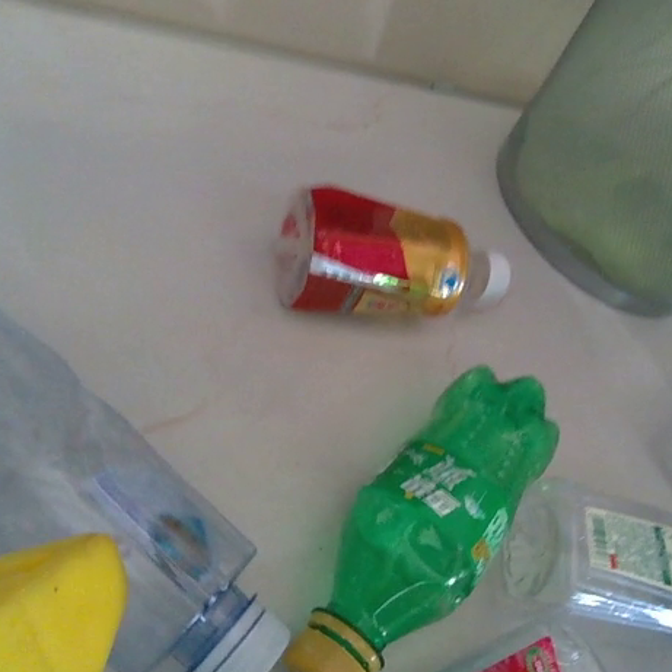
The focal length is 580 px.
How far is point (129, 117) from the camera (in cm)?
33.2
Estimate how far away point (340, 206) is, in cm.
28.3
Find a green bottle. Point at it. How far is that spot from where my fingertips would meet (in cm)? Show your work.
Where the fingertips would meet: pixel (408, 562), depth ≈ 9.4 cm
Green bottle: pixel (424, 528), depth ≈ 21.6 cm
Ahead = object depth - fingertip depth = 21.6 - 9.4 = 12.2 cm
Right of the fingertips ≈ 0.8 cm
Down from the fingertips ≈ 3.3 cm
Distance = √(ahead² + right² + down²) = √(12.2² + 0.8² + 3.3²) = 12.7 cm
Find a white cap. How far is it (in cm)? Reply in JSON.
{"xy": [254, 645], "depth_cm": 18.4}
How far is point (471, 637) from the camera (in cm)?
25.8
